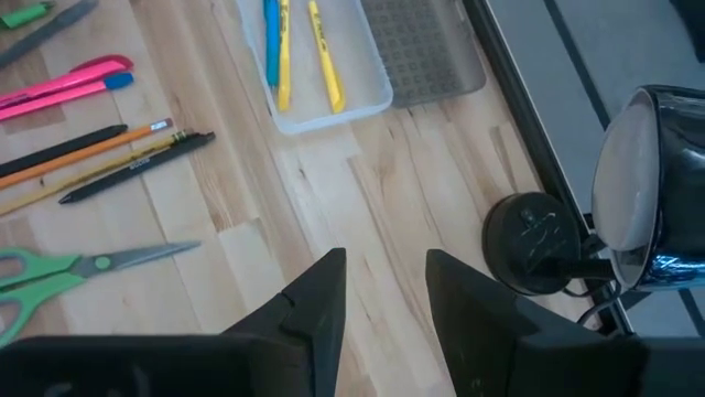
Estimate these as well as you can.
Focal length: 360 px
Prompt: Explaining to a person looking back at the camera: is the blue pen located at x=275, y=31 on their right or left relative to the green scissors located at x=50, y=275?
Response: left

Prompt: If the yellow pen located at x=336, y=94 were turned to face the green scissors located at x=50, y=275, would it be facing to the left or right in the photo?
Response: left

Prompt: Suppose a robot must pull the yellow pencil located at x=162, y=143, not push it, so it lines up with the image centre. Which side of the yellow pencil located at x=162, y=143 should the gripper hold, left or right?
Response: right

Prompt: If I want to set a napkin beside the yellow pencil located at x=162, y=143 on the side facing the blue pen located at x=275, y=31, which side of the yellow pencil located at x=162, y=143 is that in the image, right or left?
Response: right

